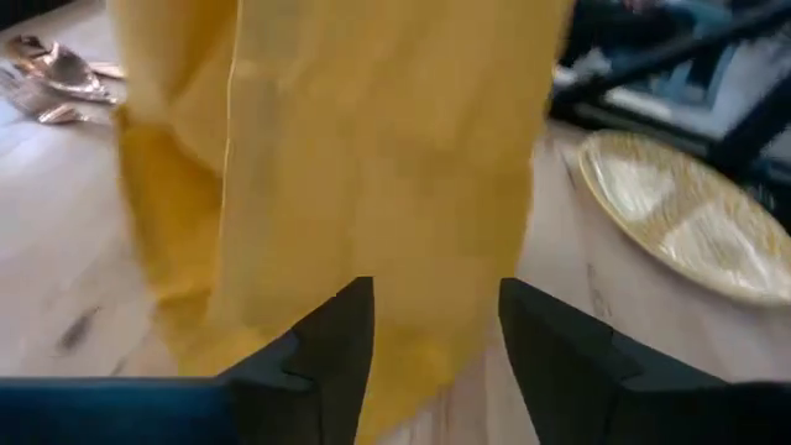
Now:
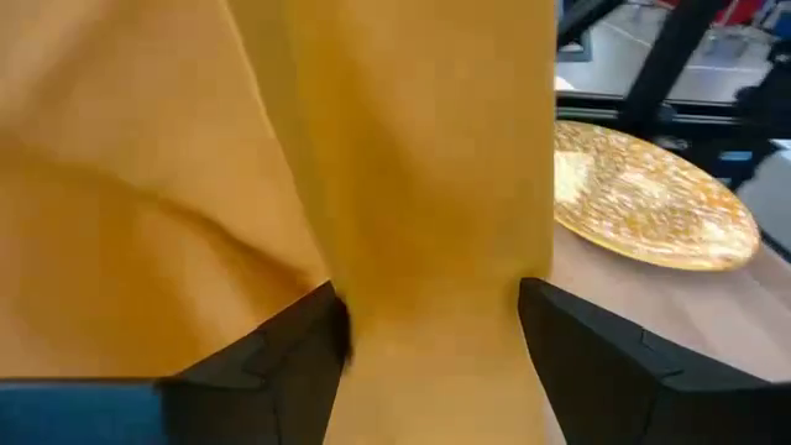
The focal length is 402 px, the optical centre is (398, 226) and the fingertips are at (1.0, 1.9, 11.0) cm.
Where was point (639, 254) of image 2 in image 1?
[684, 269]
